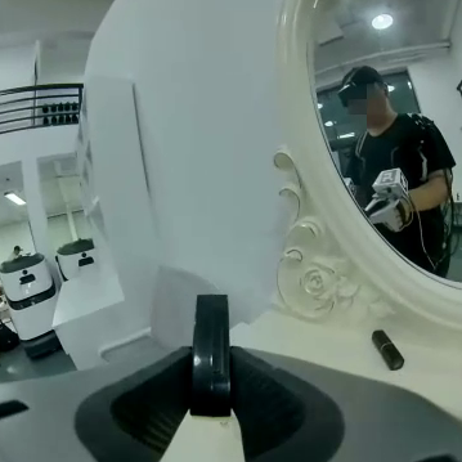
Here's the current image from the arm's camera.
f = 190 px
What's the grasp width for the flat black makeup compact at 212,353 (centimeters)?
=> Around 2.0 centimeters across.
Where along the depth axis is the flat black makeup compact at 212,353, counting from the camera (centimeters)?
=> I'd estimate 9.5 centimeters.
